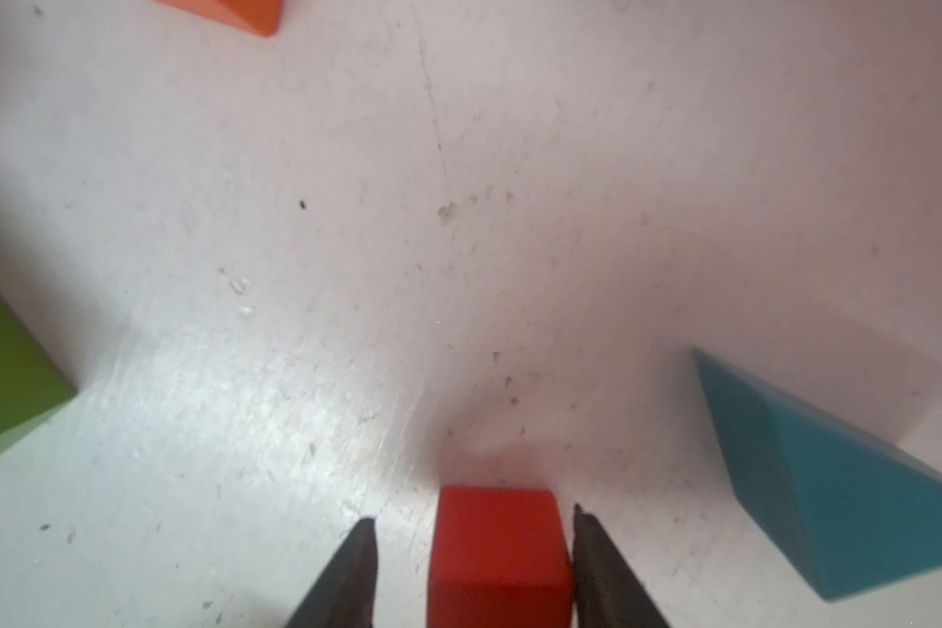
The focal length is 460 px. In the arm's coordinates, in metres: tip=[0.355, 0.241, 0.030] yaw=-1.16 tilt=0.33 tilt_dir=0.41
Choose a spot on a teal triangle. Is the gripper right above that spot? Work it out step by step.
Teal triangle: at (841, 495)
Going straight down, the gripper lands at: (486, 542)
Offset right in the picture: about 0.065 m
Offset up in the picture: about 0.016 m
Picture right, in the arm's axes = (cos(yaw), sin(yaw)) = (cos(-1.16), sin(-1.16)) = (0.399, -0.917)
Picture up, in the arm's axes = (-sin(yaw), cos(yaw)) = (0.917, 0.399)
Move = offset right * picture right + offset up * picture up = 0.065 * (0.399, -0.917) + 0.016 * (0.917, 0.399) = (0.041, -0.053) m
Goal = tip + move = (0.355, 0.241) + (0.041, -0.053) = (0.396, 0.188) m
Distance to move = sqrt(0.041^2 + (-0.053)^2) = 0.067 m
Lined up (within 0.02 m)? 0.067 >= 0.02, so no
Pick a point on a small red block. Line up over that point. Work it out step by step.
Small red block: at (495, 551)
Going straight down, the gripper lands at: (486, 542)
Offset right in the picture: about 0.002 m
Offset up in the picture: about 0.006 m
Picture right, in the arm's axes = (cos(yaw), sin(yaw)) = (cos(-1.16), sin(-1.16)) = (0.399, -0.917)
Picture up, in the arm's axes = (-sin(yaw), cos(yaw)) = (0.917, 0.399)
Move = offset right * picture right + offset up * picture up = 0.002 * (0.399, -0.917) + 0.006 * (0.917, 0.399) = (0.006, 0.001) m
Goal = tip + move = (0.355, 0.241) + (0.006, 0.001) = (0.361, 0.242) m
Distance to move = sqrt(0.006^2 + 0.001^2) = 0.006 m
Already lined up (within 0.02 m)? 0.006 < 0.02, so yes
